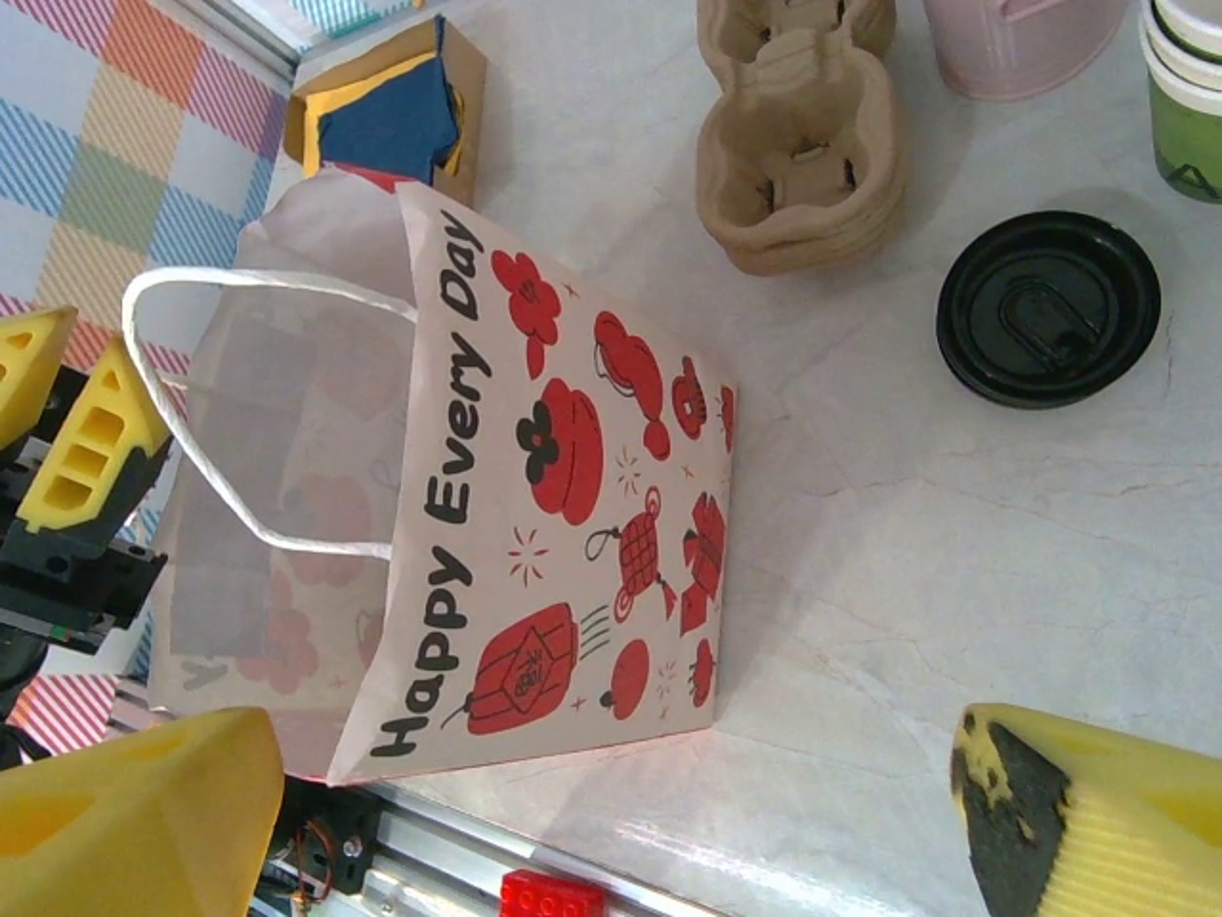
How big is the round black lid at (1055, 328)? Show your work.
Real size ≈ 9.0 cm
Endpoints: (1003, 222), (1089, 395)
Size in pixels = √((1089 - 1003)² + (395 - 222)²) = 193 px
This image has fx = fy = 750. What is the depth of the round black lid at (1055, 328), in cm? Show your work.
Depth = focal length · real size / size in pixels = 750 · 9.0 / 193 = 35.0 cm
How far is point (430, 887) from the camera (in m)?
0.52
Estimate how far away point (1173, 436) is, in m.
0.34
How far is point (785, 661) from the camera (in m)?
0.42
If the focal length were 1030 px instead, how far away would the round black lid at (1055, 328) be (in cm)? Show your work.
Depth = focal length · real size / size in pixels = 1030 · 9.0 / 193 = 48.0 cm
